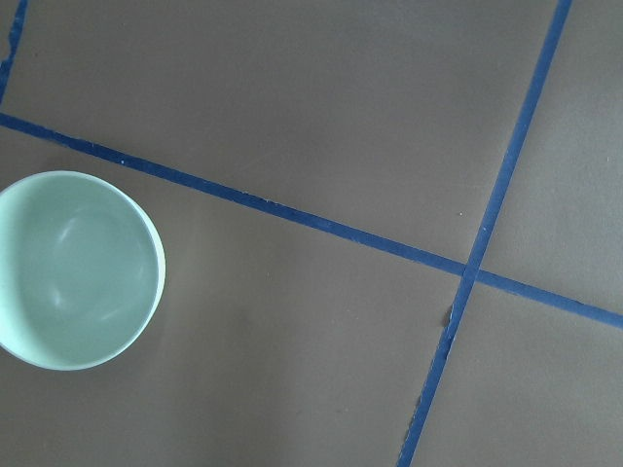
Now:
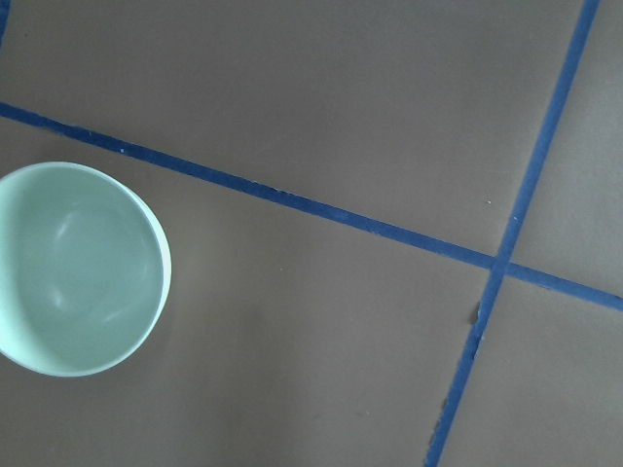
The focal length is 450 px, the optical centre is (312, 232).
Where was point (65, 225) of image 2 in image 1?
[67, 230]
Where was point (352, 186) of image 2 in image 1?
[335, 197]
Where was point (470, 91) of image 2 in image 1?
[443, 113]
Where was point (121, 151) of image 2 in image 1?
[121, 162]
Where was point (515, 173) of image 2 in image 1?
[484, 188]
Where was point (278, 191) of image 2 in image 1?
[267, 201]
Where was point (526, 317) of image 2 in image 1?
[494, 321]
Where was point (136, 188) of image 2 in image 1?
[134, 196]
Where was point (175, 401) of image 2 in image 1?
[166, 398]
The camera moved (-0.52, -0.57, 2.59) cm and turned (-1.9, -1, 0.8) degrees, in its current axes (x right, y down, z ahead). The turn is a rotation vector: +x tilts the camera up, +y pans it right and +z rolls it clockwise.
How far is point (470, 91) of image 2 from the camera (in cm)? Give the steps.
In image 1: (443, 113)
Lens distortion: small
With the camera's turn undone = (443, 113) rotated by (1.9, 1, -0.8) degrees = (451, 94)
Parallax in x = 451 - 470 = -19 px
Pixels from centre = 451 - 312 = 139 px
Depth = (focal length * move right - pixels from centre * move ahead) / parallax = (450 * (-0.52) - 139 * 2.59) / (-19) = (-234 - 360.01) / (-19) = -594.01 / (-19) = 31.3 cm
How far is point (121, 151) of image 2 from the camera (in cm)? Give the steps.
In image 1: (121, 162)
Lens distortion: small
With the camera's turn undone = (121, 162) rotated by (1.9, 1, -0.8) degrees = (128, 150)
Parallax in x = 128 - 121 = 7 px, too small to triangulate
Depth by eye ~ 33.3 cm
